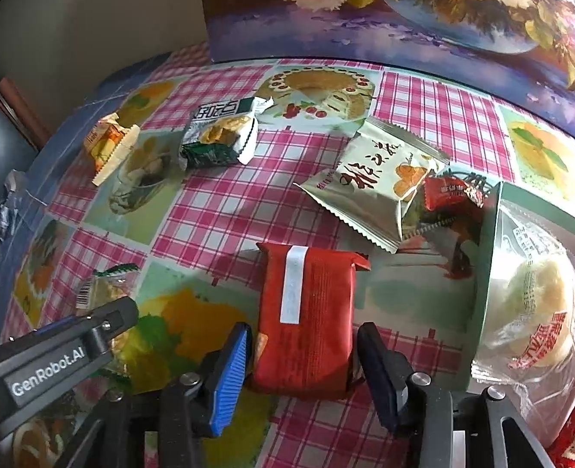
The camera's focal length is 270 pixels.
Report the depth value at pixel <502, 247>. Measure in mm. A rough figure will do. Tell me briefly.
About 100 mm from the camera.

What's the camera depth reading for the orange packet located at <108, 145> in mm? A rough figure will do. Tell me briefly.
It's about 210 mm away.

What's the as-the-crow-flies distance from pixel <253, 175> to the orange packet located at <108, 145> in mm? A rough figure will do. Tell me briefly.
Estimated: 165 mm.

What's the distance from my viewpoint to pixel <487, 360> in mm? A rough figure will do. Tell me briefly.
It's about 66 mm away.

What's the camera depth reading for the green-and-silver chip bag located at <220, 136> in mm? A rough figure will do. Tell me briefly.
Looks like 173 mm.

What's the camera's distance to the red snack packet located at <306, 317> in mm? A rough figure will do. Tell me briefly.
Depth: 106 mm.

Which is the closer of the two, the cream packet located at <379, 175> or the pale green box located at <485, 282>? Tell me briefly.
The pale green box sits closer.

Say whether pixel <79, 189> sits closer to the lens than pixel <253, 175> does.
Nope.

